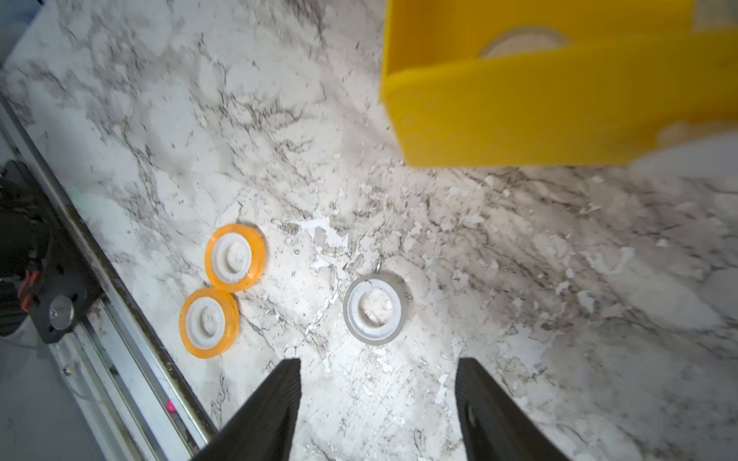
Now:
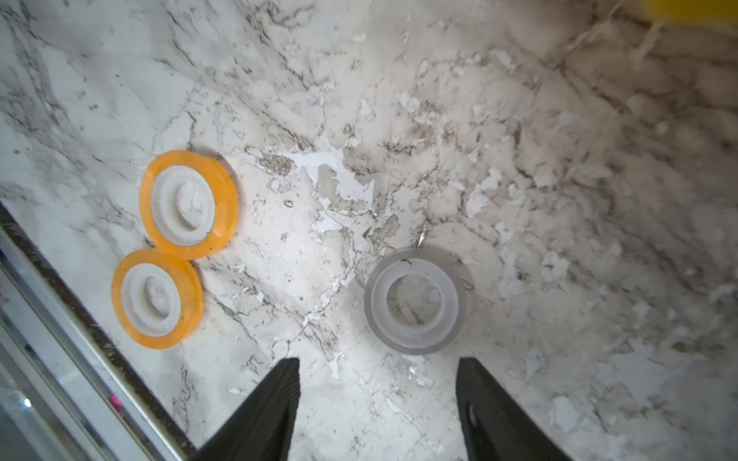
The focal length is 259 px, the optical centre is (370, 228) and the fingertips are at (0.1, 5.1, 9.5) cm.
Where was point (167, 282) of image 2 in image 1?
[217, 310]
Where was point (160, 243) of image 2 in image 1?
[215, 282]
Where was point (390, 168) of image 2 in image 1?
[357, 226]
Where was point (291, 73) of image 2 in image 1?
[299, 176]
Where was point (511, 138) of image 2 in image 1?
[425, 204]
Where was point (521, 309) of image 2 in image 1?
[444, 309]
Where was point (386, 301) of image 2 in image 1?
[357, 310]
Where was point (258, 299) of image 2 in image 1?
[276, 318]
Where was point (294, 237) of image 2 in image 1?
[300, 273]
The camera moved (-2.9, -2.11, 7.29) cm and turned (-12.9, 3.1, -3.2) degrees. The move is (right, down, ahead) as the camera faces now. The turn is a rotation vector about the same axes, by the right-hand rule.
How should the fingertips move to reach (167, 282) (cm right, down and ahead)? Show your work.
Same point in image 1: (217, 310)
Lens distortion: small, but non-square pixels can throw off triangulation
Estimated depth ≈ 14.3 cm
Right of the camera ≈ -11.3 cm
Down from the camera ≈ 2.8 cm
From the fingertips = (right, down, depth) - fingertips = (-11.3, 2.8, 14.3) - (0.1, 5.1, 9.5) = (-11.4, -2.3, 4.8) cm
Would closing now pinch that exact spot? no
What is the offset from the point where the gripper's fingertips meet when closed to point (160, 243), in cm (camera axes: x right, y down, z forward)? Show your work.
Same point in image 1: (215, 282)
Lens distortion: small
With the camera's turn undone = (215, 282) rotated by (12.9, -3.1, 3.2) degrees = (197, 215)
Disparity in x = 197 - 160 = 37 px
Pixels from centre = 197 - 370 = -173 px
Depth = (focal length * move right - pixels from centre * move ahead) / disparity = (259 * (-2.9) - (-173) * 7.29) / 37 = (-751.1 - (-1261.17)) / 37 = 510.07 / 37 = 13.8 cm
Right of the camera = (x - centre x) * depth / focal length = (160 - 370) * 13.8 / 259 = -11.2 cm
Down from the camera = (y - centre y) * depth / focal length = (243 - 228) * 13.8 / 259 = 0.8 cm
From the fingertips = (right, down, depth) - fingertips = (-11.2, 0.8, 13.8) - (0.1, 5.1, 9.5) = (-11.3, -4.3, 4.3) cm
Would closing now pinch that exact spot? no
